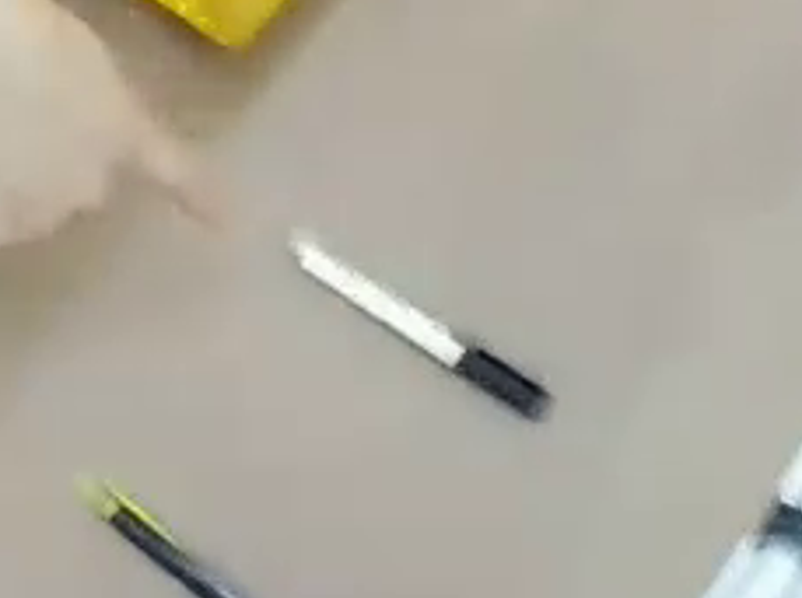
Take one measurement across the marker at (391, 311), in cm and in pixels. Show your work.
True span ≈ 13.5 cm
Edges: (293, 250), (546, 408)
Span in pixels = √((546 - 293)² + (408 - 250)²) = 298 px
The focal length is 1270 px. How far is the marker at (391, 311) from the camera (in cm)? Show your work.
Depth = focal length × true span / span in pixels = 1270 × 13.5 / 298 = 57.5 cm
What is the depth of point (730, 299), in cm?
61.3
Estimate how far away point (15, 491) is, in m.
0.535
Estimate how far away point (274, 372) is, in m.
0.565
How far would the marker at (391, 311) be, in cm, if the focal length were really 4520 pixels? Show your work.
Depth = focal length × true span / span in pixels = 4520 × 13.5 / 298 = 204.8 cm
